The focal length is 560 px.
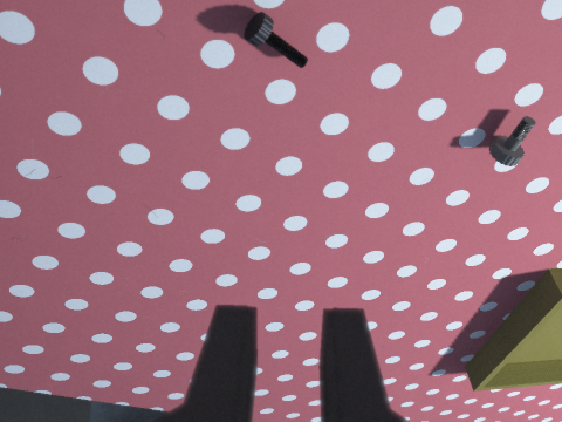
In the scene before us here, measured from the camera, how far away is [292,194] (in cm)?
35.4

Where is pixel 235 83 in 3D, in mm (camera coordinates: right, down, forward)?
(-23, -64, 284)

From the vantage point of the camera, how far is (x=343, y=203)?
368 millimetres

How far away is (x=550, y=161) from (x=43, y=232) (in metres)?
0.326

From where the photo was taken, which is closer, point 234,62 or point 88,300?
point 234,62

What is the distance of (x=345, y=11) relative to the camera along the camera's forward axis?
26.0 centimetres

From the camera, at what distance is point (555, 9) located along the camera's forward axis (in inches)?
10.75

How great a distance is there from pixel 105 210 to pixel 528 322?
0.377 m

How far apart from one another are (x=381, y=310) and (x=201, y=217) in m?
0.204

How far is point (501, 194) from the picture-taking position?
0.382 metres

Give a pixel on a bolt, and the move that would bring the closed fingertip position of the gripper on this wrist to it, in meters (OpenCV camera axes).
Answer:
(262, 33), offset (-0.010, -0.102, 0.141)

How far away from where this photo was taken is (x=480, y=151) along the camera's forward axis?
0.346 m

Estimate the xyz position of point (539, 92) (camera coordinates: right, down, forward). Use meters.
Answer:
(0.146, -0.067, 0.313)

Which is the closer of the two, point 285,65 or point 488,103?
point 285,65

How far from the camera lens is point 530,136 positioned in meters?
0.341

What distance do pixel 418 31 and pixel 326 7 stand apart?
0.049m

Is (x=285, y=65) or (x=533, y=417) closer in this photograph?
(x=285, y=65)

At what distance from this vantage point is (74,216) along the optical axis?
344mm
